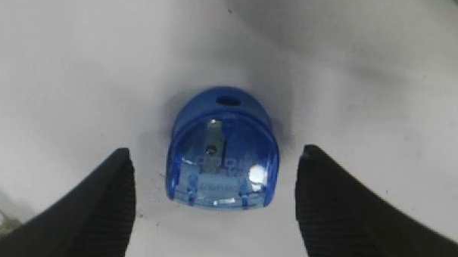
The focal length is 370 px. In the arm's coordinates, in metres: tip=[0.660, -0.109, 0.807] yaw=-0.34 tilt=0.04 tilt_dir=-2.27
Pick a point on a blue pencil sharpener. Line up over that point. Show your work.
Blue pencil sharpener: pixel (223, 158)
Going straight down, the gripper lands at: (213, 157)
Offset right in the image ≈ 0.003 m
Offset up in the image ≈ 0.001 m
Image right, in the arm's axes = (cos(yaw), sin(yaw)) = (cos(-0.34), sin(-0.34)) = (0.943, -0.333)
Image up, in the arm's axes = (-sin(yaw), cos(yaw)) = (0.333, 0.943)
Move = offset right · image right + offset up · image up = 0.003 · (0.943, -0.333) + 0.001 · (0.333, 0.943) = (0.003, 0.000) m
Goal = tip + move = (0.660, -0.109) + (0.003, 0.000) = (0.663, -0.109) m
Distance to move = √(0.003² + 0.000²) = 0.003 m
Lined up before moving (within 0.02 m)? 0.003 < 0.02, so yes
